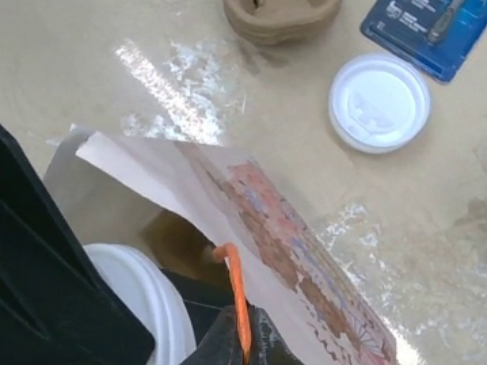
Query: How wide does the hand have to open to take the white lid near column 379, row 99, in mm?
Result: About 93 millimeters.
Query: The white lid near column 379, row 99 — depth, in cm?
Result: About 50.0 centimeters.
